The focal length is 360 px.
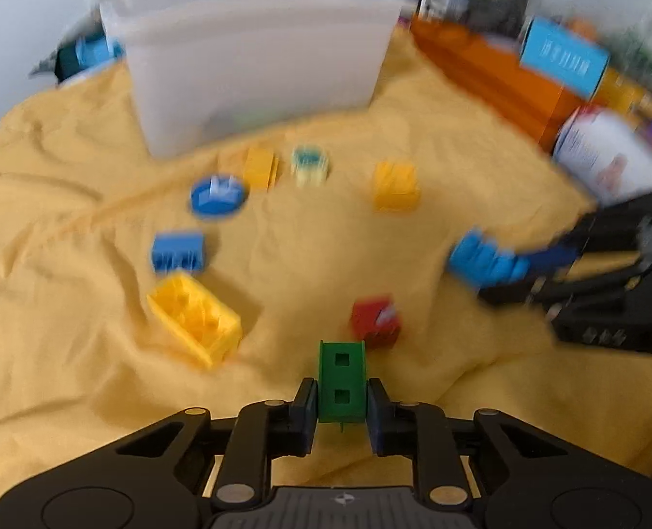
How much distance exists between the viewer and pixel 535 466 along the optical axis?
58 mm

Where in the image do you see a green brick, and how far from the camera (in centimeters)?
(341, 377), 14.0 centimeters

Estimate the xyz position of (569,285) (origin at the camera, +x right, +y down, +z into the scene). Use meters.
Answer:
(0.120, 0.007, 0.149)

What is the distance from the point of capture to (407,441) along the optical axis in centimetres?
9.2

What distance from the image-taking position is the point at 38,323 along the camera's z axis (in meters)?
0.17

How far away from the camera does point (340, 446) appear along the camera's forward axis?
5.80 inches

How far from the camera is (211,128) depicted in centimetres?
29.1

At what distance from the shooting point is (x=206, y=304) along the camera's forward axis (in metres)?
0.18

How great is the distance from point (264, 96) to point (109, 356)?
9.61 inches

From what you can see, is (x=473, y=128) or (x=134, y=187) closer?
(x=134, y=187)

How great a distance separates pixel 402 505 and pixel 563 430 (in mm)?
162

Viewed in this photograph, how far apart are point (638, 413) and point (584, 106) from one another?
1.137 feet

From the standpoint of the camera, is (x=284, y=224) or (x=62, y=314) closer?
(x=62, y=314)

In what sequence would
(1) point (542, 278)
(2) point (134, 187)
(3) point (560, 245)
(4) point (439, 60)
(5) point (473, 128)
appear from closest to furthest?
(1) point (542, 278)
(3) point (560, 245)
(2) point (134, 187)
(5) point (473, 128)
(4) point (439, 60)

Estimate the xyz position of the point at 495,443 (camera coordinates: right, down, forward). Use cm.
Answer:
(4.0, 4.2, 7.1)

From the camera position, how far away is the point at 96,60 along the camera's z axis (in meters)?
0.21

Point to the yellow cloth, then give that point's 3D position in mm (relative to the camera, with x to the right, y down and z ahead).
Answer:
(75, 373), at (-136, 54, 153)

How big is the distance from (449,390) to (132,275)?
19.4cm

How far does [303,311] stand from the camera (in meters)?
0.20
